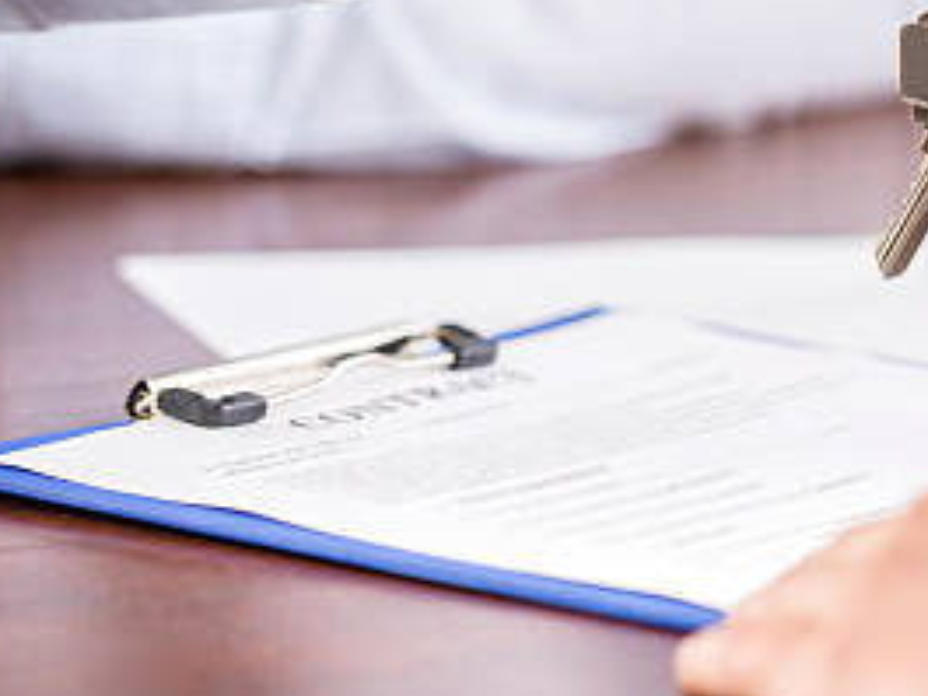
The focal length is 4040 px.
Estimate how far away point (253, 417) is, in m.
0.792
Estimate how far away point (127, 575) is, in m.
0.706
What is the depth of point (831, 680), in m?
0.610
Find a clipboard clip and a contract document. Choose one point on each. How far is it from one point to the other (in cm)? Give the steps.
Clipboard clip: pixel (302, 372), depth ≈ 81.5 cm
Contract document: pixel (796, 466), depth ≈ 75.6 cm
Difference across the image ≈ 10.3 cm
Depth difference = 81.5 - 75.6 = 5.9 cm
Total distance = √(difference across the image² + depth difference²) = √(10.3² + 5.9²) = 11.9 cm
